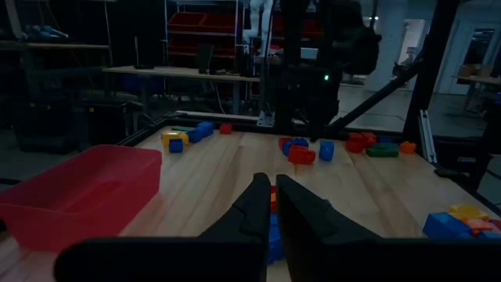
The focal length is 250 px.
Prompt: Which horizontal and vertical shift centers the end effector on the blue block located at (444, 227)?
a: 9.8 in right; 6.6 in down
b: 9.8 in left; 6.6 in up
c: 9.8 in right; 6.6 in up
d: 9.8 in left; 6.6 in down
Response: a

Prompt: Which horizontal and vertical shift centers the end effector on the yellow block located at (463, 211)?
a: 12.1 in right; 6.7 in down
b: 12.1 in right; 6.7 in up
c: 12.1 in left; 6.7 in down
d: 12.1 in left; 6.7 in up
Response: a

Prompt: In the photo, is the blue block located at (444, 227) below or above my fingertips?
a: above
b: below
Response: b

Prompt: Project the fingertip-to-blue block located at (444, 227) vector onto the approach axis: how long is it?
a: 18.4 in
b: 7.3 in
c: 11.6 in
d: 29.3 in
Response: b

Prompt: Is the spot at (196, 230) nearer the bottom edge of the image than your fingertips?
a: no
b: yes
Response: b

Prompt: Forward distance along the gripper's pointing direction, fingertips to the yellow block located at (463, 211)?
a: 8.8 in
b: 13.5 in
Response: a

